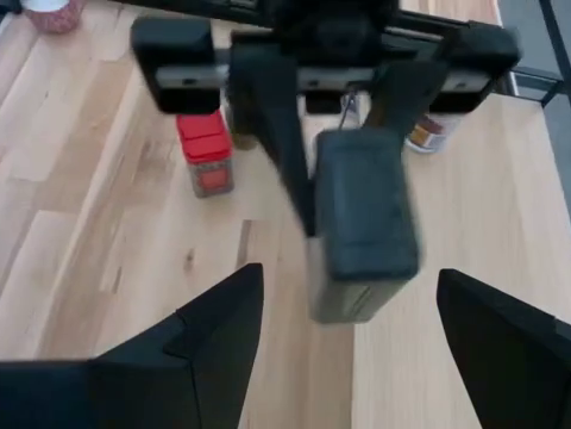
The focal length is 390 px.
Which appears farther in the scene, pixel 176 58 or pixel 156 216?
pixel 156 216

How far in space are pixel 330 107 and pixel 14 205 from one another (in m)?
0.396

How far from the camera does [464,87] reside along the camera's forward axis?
197 mm

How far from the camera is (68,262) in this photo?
419 millimetres

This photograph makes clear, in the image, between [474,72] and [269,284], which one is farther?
[269,284]

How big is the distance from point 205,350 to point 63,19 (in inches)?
24.54

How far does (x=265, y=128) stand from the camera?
0.172m

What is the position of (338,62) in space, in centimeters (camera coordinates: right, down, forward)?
(2.6, -7.3, 18.5)

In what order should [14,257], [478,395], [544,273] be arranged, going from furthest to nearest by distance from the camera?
[14,257]
[544,273]
[478,395]

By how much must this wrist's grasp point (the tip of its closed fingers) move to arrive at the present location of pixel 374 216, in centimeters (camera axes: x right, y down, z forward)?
(1.0, -1.9, 1.9)

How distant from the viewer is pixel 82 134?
0.490m

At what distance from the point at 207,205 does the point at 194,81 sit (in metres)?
0.280

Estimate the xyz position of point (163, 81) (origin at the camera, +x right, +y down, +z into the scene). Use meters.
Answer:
(-0.057, -0.063, 0.188)

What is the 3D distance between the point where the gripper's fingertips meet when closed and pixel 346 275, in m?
0.011

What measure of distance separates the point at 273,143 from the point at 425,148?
0.682ft

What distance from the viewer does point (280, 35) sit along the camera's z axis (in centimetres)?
18.0

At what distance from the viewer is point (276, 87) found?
16.8 cm

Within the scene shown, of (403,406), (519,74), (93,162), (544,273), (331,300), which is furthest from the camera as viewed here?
(93,162)

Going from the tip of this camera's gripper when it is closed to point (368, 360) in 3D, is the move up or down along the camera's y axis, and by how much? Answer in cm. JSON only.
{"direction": "down", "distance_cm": 8.0}

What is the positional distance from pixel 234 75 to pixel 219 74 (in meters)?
0.023

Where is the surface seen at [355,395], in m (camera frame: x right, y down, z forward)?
(0.046, 0.118, 0.248)

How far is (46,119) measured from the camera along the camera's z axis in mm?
494

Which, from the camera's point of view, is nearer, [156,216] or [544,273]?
[544,273]

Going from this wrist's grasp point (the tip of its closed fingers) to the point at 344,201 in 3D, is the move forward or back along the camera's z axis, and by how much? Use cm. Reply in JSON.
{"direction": "forward", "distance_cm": 2.1}

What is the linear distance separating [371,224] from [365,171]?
0.069ft

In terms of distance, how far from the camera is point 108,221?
1.455 feet

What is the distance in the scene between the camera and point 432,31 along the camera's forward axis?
619 millimetres
